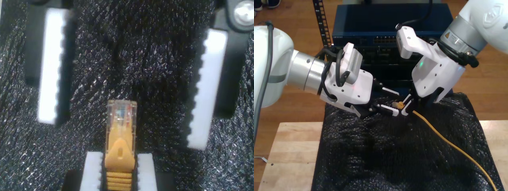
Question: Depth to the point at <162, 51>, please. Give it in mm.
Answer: 420mm

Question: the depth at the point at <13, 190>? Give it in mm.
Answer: 426mm

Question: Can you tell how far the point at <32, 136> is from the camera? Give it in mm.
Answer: 434mm

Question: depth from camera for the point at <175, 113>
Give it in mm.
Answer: 408mm

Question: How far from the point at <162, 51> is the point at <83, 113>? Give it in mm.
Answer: 133mm

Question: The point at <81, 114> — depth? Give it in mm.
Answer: 425mm

